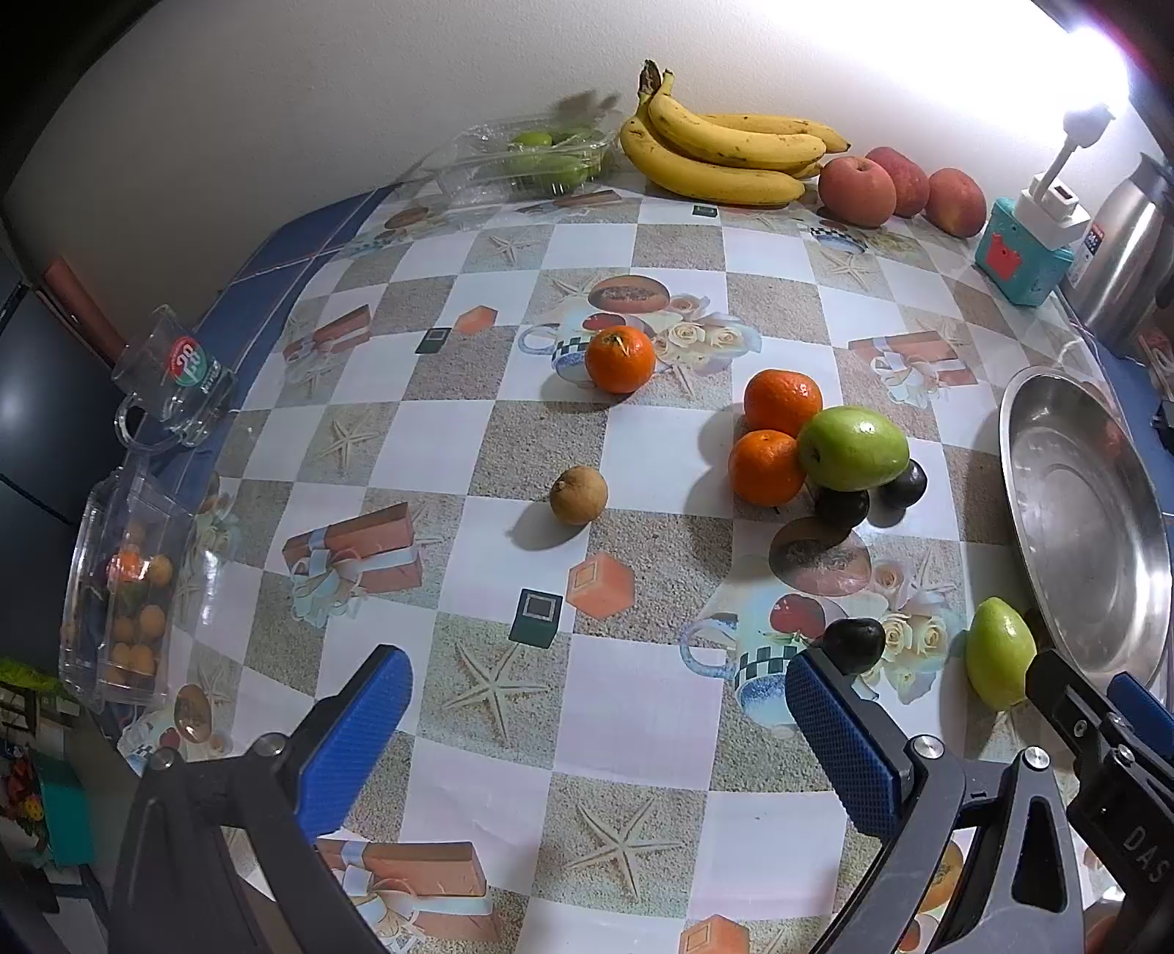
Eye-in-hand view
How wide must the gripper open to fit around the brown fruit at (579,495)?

1 in

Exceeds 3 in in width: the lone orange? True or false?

False

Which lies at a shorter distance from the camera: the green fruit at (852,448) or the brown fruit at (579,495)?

The green fruit

